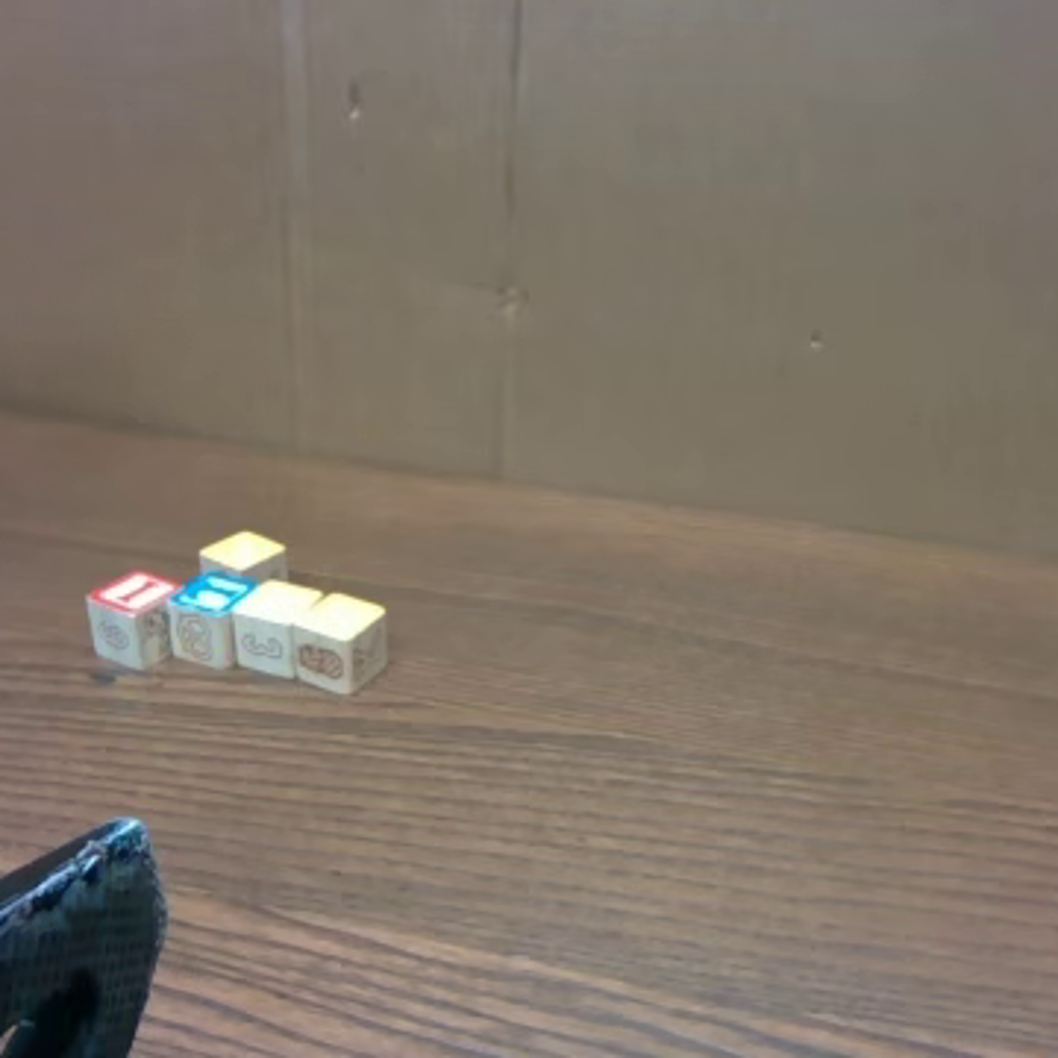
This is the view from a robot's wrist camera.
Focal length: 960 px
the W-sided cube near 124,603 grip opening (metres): 0.033
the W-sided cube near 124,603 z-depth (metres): 0.418
